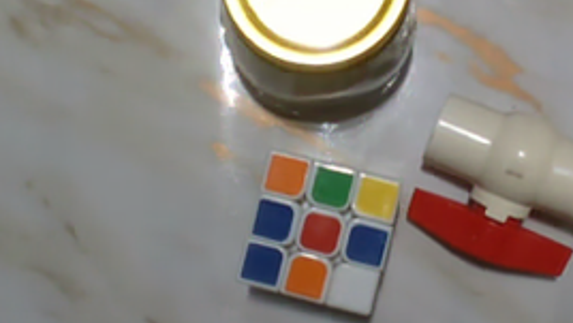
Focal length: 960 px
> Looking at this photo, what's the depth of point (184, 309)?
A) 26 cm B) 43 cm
B)
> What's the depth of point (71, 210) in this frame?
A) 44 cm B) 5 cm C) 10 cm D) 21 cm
A)
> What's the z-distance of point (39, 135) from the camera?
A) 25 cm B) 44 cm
B)
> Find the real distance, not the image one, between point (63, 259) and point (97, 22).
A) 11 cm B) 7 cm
A)
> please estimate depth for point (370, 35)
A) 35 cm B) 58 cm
A)
